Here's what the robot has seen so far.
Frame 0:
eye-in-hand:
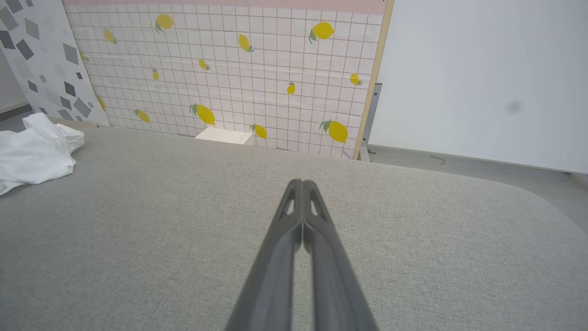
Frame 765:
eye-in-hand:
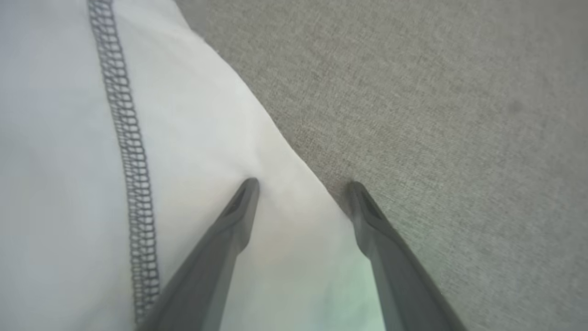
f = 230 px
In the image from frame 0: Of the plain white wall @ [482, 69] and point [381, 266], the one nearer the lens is point [381, 266].
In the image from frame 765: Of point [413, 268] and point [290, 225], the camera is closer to point [413, 268].
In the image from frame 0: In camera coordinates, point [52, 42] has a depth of 90.8 cm.
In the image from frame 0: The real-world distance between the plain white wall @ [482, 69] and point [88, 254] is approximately 119.8 cm.
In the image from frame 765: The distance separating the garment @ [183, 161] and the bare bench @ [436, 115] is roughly 11.3 cm.
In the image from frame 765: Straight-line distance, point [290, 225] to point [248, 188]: 2.4 cm.
